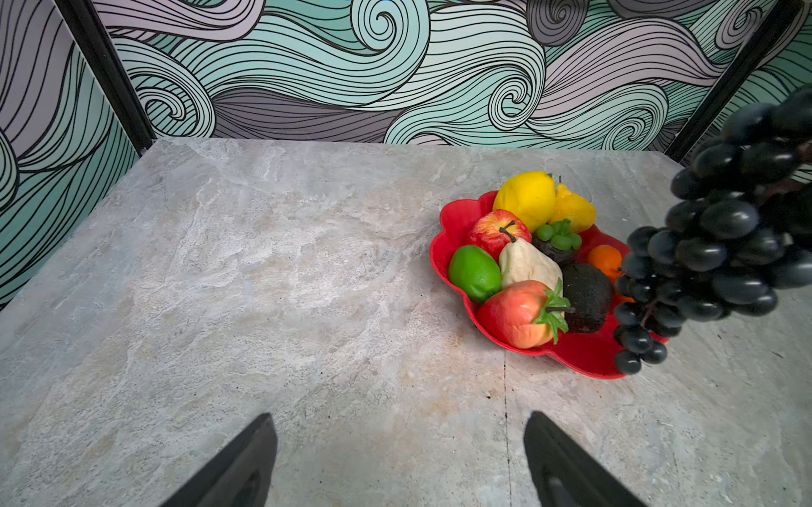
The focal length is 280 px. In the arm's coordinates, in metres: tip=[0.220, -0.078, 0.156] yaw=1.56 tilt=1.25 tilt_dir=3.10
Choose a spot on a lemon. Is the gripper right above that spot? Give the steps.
Lemon: at (525, 196)
Where the gripper would land: (376, 501)
Error right in the picture ~ 0.165 m
Error up in the picture ~ 0.266 m
Picture right, in the arm's axes = (cos(yaw), sin(yaw)) = (cos(1.56), sin(1.56)) = (0.011, 1.000)
Picture up, in the arm's axes = (-sin(yaw), cos(yaw)) = (-1.000, 0.011)
Move = error right * picture right + error up * picture up = 0.165 * (0.011, 1.000) + 0.266 * (-1.000, 0.011) = (-0.264, 0.168) m
Goal = tip + move = (0.220, -0.078) + (-0.264, 0.168) = (-0.044, 0.090) m
Length of the move = sqrt((-0.264)**2 + 0.168**2) = 0.313 m
Lined up (within 0.02 m)? 0.313 >= 0.02, so no
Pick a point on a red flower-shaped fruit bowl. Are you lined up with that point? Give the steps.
Red flower-shaped fruit bowl: at (588, 351)
Where the gripper would land: (376, 501)
Error right in the picture ~ 0.197 m
Error up in the picture ~ 0.104 m
Picture right, in the arm's axes = (cos(yaw), sin(yaw)) = (cos(1.56), sin(1.56)) = (0.011, 1.000)
Picture up, in the arm's axes = (-sin(yaw), cos(yaw)) = (-1.000, 0.011)
Move = error right * picture right + error up * picture up = 0.197 * (0.011, 1.000) + 0.104 * (-1.000, 0.011) = (-0.102, 0.198) m
Goal = tip + move = (0.220, -0.078) + (-0.102, 0.198) = (0.118, 0.120) m
Length of the move = sqrt((-0.102)**2 + 0.198**2) = 0.223 m
Lined up (within 0.02 m)? 0.223 >= 0.02, so no
